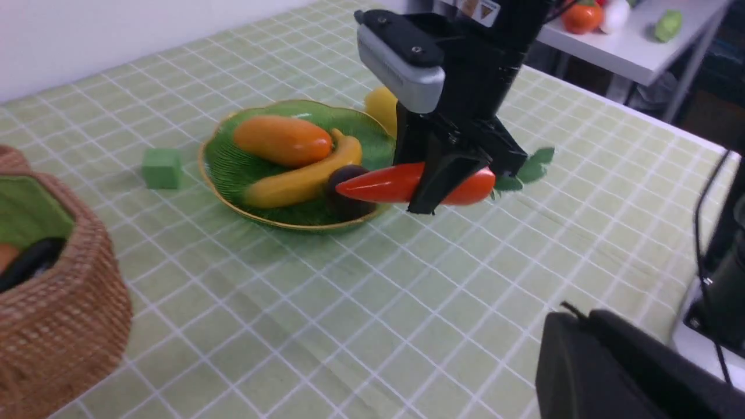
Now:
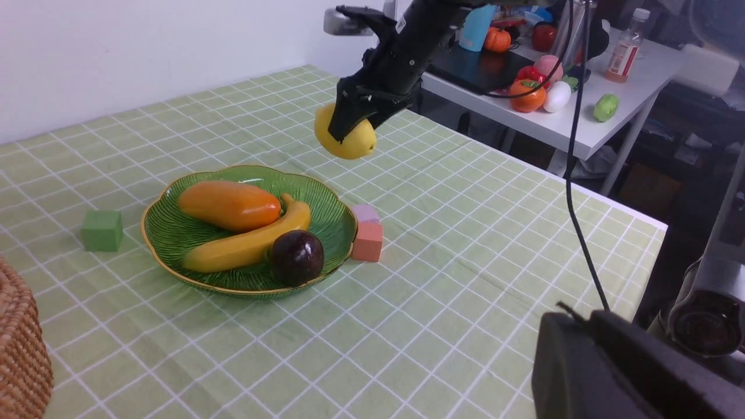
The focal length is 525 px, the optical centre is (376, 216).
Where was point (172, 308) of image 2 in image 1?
[236, 243]
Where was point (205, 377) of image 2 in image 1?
[273, 308]
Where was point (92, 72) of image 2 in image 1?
[137, 8]
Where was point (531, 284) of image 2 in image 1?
[593, 220]
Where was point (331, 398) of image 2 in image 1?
[394, 331]
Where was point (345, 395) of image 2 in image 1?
[407, 328]
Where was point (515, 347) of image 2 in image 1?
[578, 283]
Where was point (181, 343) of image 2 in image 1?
[248, 276]
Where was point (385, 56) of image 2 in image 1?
moved
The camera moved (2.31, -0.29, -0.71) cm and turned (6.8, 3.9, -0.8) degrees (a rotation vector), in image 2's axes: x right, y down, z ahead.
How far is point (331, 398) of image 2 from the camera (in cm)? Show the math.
In image 1: (394, 331)
Lens distortion: small
Without the rotation = (394, 331) rotated by (-6.8, -3.9, 0.8) degrees = (356, 398)
Parallax in x = 356 - 331 = 25 px
Pixels from centre = 356 - 376 = -20 px
Depth = (focal length · move right - pixels from centre · move ahead) / parallax = (525 · 2.31 - (-20) · (-0.71)) / 25 = (1212.75 - 14.2) / 25 = 1198.55 / 25 = 47.9 cm
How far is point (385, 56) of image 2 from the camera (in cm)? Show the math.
In image 1: it moved, so can't triangulate
Depth by eye ≈ 57.0 cm
